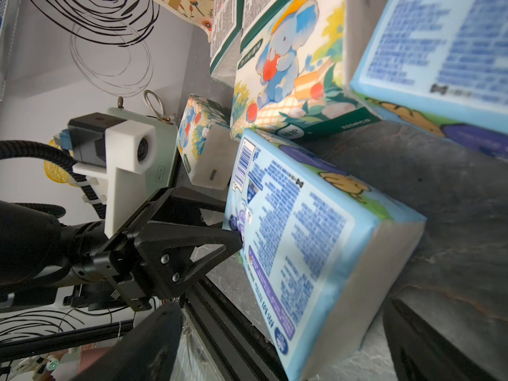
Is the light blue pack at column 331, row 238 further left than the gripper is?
No
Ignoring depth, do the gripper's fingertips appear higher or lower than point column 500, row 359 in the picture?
The gripper's fingertips are higher in the picture.
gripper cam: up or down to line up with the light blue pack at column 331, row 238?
Shift up.
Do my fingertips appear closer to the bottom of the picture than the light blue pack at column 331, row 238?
Yes.
